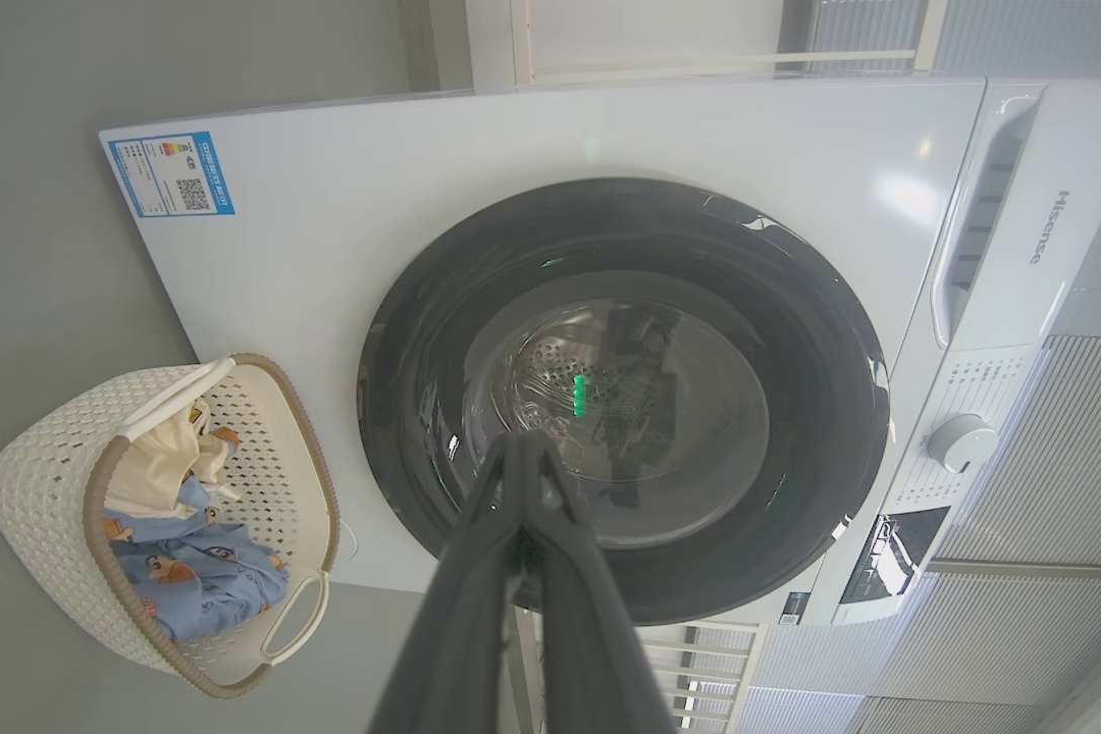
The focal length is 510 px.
Tell me the distance from the viewpoint to the door. Reply in plain English. -> It's roughly 14.4 inches from the lens.
I want to know how far the basket is from the camera. Reply in plain English. -> About 13.4 inches.
Estimate the true distance between the door and the knob. Reply in plain English. -> I get 13.6 inches.
